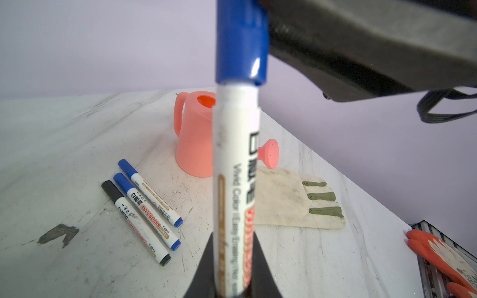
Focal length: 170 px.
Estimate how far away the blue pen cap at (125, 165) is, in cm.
27.7
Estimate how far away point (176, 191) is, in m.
0.279
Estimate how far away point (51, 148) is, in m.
0.255
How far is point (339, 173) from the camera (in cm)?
50.6
